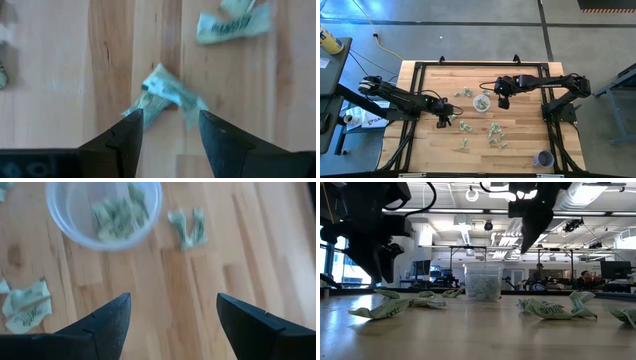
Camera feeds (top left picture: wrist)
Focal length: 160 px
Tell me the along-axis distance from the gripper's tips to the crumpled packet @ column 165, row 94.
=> 2.8cm
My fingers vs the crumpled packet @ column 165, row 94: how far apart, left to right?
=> 0.5cm to the left
